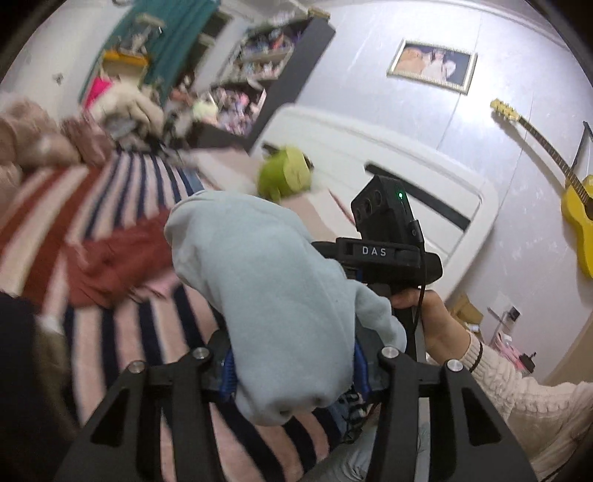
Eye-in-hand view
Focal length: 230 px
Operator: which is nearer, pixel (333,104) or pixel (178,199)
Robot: pixel (178,199)
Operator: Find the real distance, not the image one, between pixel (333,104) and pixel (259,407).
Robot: 63.0 inches
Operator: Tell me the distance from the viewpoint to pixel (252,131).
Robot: 57.6 inches
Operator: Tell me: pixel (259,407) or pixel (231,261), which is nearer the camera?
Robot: pixel (259,407)
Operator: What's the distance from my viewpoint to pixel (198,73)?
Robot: 79.9 inches
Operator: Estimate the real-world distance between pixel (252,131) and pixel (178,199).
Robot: 39.5 inches
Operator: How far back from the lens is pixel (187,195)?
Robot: 31.3 inches
